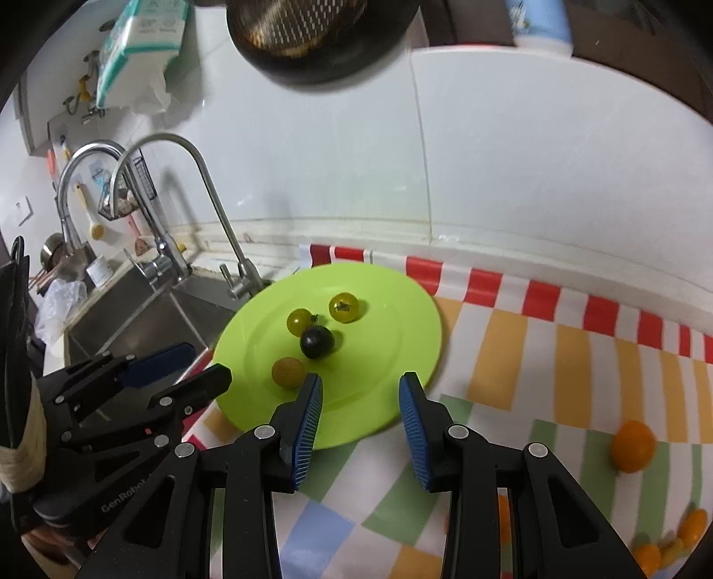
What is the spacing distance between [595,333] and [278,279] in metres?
0.398

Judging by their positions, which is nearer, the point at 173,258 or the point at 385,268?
the point at 385,268

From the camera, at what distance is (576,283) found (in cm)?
21.7

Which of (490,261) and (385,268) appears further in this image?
(385,268)

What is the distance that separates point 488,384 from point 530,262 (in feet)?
0.437

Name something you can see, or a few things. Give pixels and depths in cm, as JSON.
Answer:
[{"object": "striped cloth", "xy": [556, 356], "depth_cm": 19.6}]

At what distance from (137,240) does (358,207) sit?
0.906 metres

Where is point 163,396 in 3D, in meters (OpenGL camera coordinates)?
(-0.096, -0.044, -0.104)

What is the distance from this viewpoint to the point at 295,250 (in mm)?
390

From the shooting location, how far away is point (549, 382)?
7.15 inches

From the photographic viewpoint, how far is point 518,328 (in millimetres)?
229

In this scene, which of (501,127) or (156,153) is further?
(156,153)

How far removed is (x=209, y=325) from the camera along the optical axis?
1.179 feet

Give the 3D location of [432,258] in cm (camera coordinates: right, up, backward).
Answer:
(7.8, 5.2, -29.2)

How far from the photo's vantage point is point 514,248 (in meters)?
0.248

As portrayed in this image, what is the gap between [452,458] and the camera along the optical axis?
69mm

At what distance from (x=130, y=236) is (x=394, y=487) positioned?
1.138 meters

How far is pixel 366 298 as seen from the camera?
291 millimetres
